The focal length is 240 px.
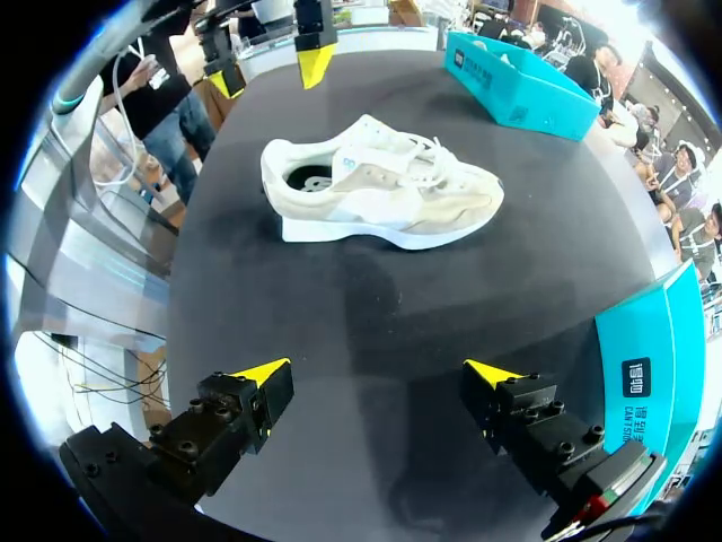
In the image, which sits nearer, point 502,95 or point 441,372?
point 441,372

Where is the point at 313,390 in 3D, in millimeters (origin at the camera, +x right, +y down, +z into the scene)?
(-69, 122, 231)

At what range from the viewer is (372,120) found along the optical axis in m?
0.216

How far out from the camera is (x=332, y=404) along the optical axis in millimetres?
225

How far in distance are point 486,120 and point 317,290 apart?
476mm

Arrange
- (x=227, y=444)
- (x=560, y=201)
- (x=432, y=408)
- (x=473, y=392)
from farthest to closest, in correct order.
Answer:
(x=560, y=201), (x=432, y=408), (x=473, y=392), (x=227, y=444)

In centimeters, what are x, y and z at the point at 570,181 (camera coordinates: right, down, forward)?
(38.7, -19.3, 32.7)

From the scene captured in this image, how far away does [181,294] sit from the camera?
0.274 m

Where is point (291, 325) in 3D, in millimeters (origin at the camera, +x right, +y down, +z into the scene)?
(-98, 55, 256)

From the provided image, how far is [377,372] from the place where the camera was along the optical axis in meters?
0.236

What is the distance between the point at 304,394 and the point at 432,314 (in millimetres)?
168

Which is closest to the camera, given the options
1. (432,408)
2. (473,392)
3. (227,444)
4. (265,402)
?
(227,444)

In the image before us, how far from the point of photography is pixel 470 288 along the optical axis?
0.264m

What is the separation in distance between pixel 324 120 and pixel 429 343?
440 mm

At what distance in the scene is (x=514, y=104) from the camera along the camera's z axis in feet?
1.045

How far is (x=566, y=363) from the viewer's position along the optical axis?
8.79 inches

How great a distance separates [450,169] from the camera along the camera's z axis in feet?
0.732

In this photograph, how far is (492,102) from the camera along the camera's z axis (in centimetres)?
36.5

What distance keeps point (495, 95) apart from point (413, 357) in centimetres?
52.7

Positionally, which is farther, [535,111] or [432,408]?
[535,111]

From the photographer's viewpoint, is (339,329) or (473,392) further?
(339,329)

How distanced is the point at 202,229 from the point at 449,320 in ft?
1.299

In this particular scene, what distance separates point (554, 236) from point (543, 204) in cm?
5.9
